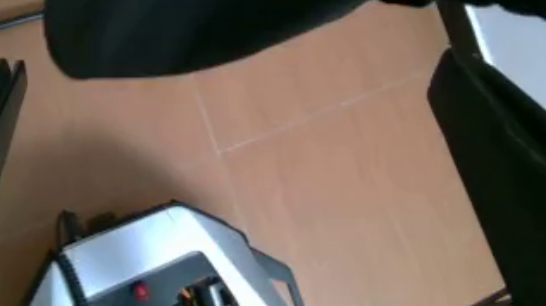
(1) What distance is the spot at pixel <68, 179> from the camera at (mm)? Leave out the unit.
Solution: 1220
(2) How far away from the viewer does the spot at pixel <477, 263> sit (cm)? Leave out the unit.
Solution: 173.1
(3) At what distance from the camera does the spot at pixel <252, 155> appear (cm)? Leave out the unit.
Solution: 143.0
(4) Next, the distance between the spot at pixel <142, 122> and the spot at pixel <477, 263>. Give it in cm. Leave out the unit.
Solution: 104.8
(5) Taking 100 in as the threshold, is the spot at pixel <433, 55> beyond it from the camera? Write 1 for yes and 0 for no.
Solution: 0
